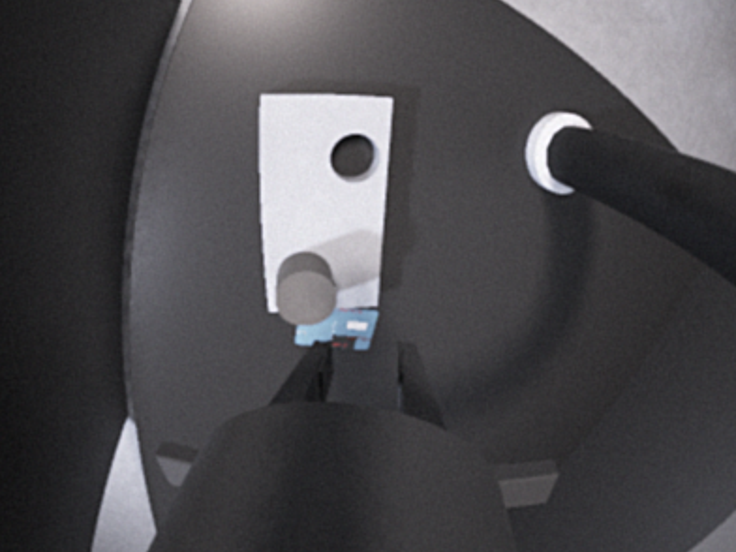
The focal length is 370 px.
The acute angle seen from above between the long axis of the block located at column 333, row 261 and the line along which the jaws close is 86°.
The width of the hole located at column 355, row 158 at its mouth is 0.044 m.
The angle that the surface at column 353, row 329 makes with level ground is 0°.
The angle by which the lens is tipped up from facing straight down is 29°.
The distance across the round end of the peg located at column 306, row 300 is 0.054 m.
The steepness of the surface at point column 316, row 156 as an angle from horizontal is 0°.
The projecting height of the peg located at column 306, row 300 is 0.042 m.
